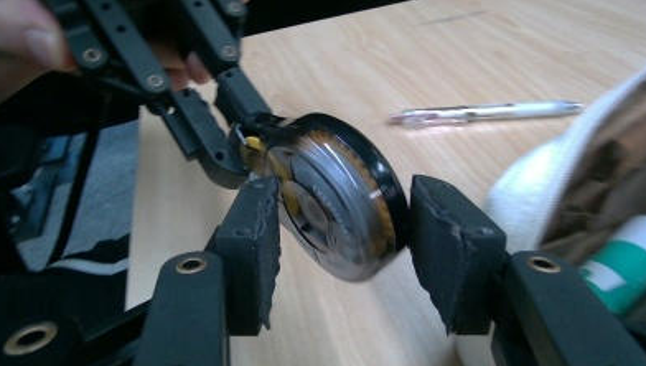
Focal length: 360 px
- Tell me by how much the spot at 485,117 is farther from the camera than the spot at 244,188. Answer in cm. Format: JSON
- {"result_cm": 19.1}
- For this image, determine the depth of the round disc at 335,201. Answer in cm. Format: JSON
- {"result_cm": 9.1}
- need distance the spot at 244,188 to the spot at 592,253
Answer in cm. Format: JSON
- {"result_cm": 18.7}
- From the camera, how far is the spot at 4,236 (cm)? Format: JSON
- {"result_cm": 37.2}
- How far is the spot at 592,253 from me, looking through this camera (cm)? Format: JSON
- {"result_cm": 18.5}
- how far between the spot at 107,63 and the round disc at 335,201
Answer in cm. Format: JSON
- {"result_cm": 10.0}
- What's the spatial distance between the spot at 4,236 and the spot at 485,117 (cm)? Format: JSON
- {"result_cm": 48.9}
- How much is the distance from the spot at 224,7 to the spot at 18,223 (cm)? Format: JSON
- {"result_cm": 140.3}
